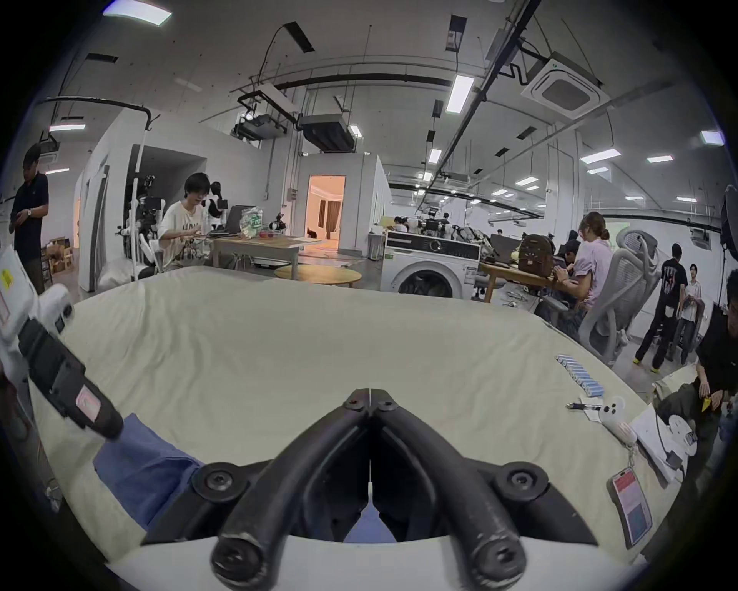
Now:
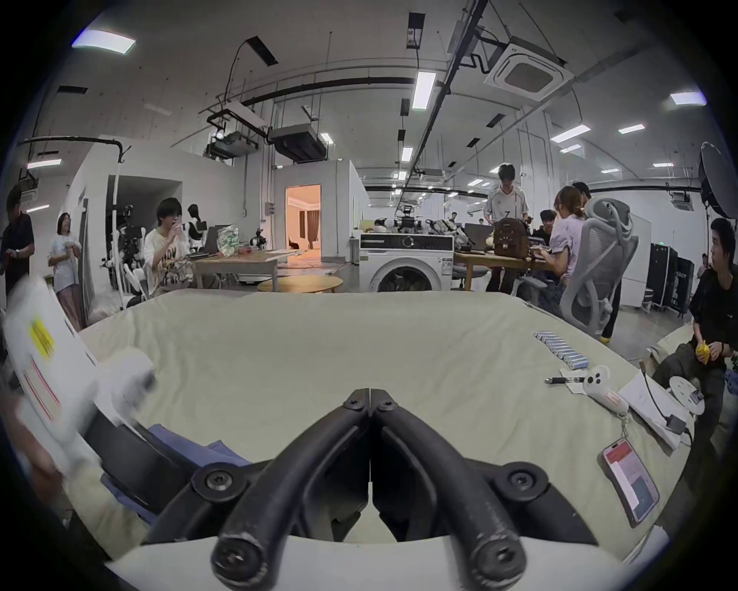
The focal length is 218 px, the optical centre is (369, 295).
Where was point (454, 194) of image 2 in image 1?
[477, 201]
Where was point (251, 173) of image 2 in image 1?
[277, 157]
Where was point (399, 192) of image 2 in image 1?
[422, 192]
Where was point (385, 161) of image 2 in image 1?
[411, 160]
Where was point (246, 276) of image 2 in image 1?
[262, 259]
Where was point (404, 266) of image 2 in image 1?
[428, 269]
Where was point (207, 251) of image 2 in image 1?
[227, 231]
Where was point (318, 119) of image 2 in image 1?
[349, 111]
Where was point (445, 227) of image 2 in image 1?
[471, 235]
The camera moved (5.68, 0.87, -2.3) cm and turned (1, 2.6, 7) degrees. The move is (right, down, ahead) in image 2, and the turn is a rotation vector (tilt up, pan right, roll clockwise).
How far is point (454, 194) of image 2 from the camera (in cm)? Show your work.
In image 1: (477, 201)
Lens distortion: too large to triangulate
Depth by eye: about 707.8 cm
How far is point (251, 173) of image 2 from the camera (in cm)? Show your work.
In image 1: (277, 157)
Lens distortion: too large to triangulate
Depth by eye: about 495.8 cm
